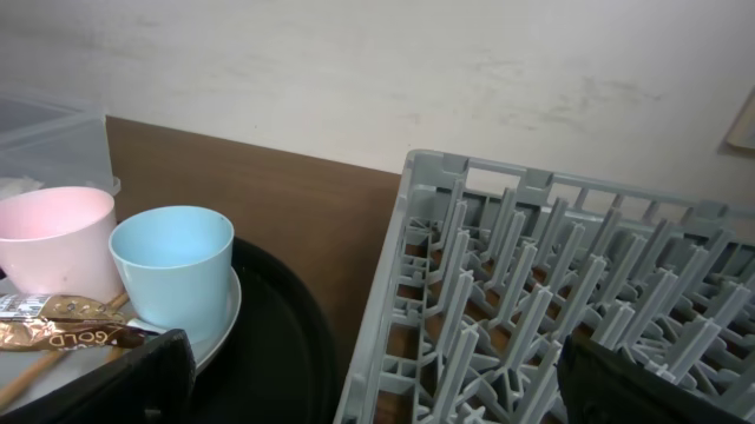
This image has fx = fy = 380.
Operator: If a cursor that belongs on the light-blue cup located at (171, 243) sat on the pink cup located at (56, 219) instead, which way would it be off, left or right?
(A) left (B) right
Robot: A
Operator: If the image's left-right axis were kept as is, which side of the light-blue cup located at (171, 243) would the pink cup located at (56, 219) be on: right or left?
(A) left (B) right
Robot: A
